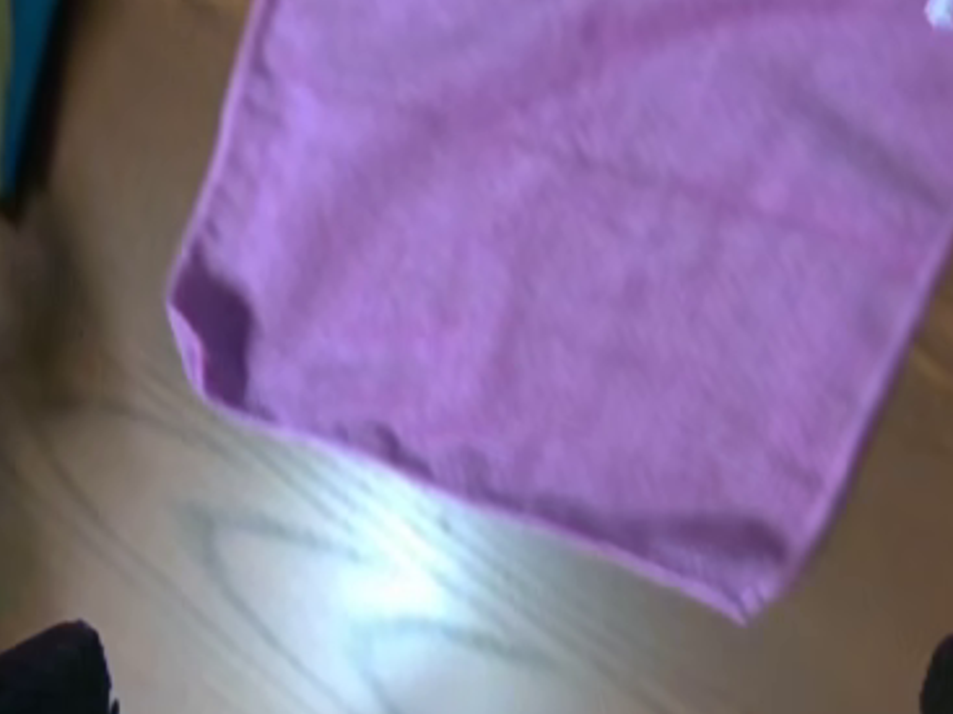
Operator: The pink cloth at 608,144: lateral and vertical shift needed to align the TCP?
Robot: Right by 38 mm, up by 20 mm
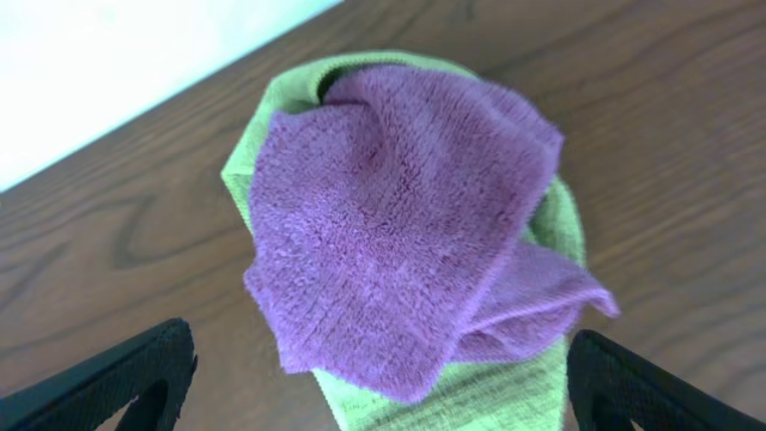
Operator: The green towel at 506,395: lateral and vertical shift needed to align the TCP?
Robot: Right by 62 mm, down by 88 mm
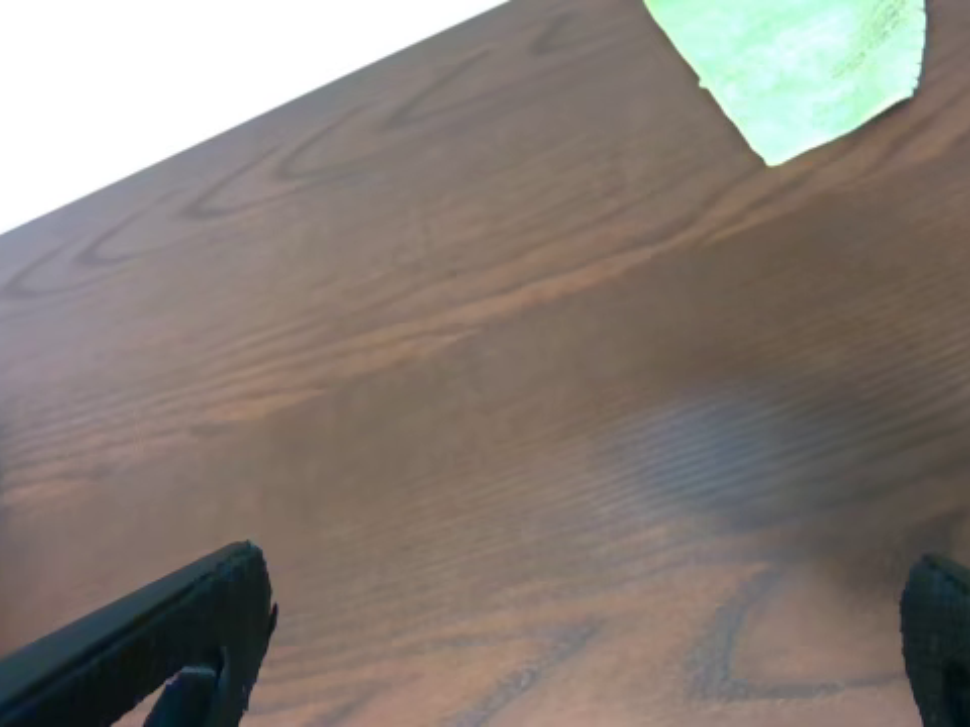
Operator: The lime-green cloth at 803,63: lateral and vertical shift needed to align the TCP?
Robot: Right by 138 mm, up by 71 mm
